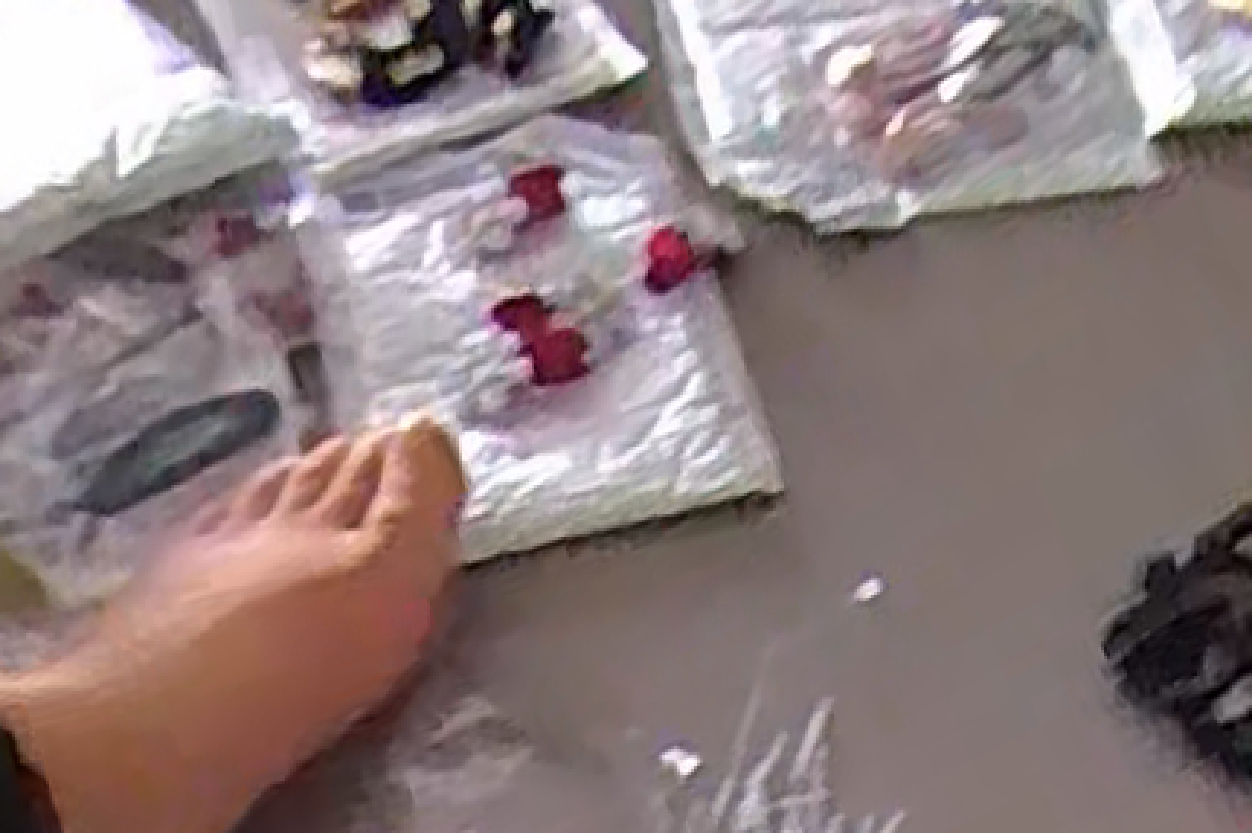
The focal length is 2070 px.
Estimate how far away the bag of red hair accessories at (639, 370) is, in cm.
64.0
